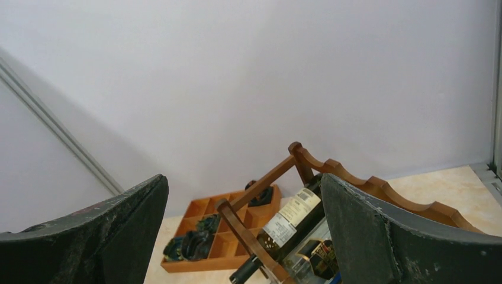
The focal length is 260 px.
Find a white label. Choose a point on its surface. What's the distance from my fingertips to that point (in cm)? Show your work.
Where the fingertips would meet: pixel (244, 179), depth: about 14.9 cm
White label: pixel (279, 229), depth: about 50.6 cm
Forward = object depth - fingertip depth = 50.6 - 14.9 = 35.7 cm
Right of the fingertips: about 6.0 cm
Down from the fingertips: about 14.9 cm
Distance = sqrt(forward^2 + right^2 + down^2) = sqrt(35.7^2 + 6.0^2 + 14.9^2) = 39.1 cm
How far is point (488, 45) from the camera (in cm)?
52.0
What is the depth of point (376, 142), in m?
0.70
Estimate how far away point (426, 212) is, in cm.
34.0
